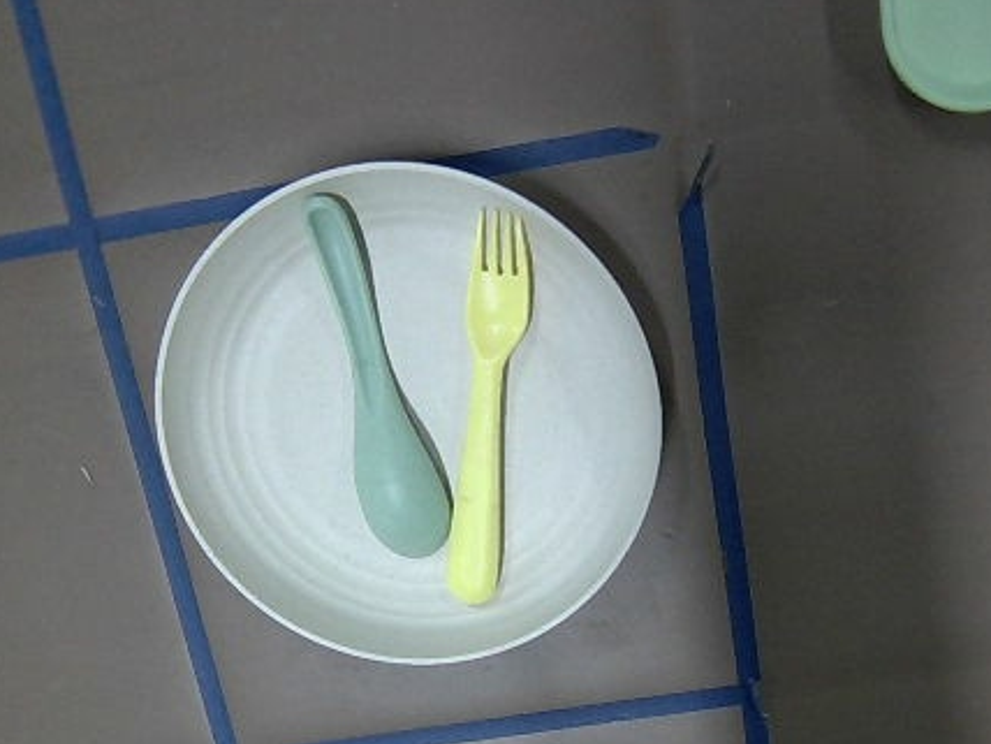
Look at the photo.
Input: check: width of the plate at x=251, y=365 < 42 centimeters?
Output: Yes.
Input: Estimate the distance from the camera to the plate at x=251, y=365.
Output: 43.9 centimeters.
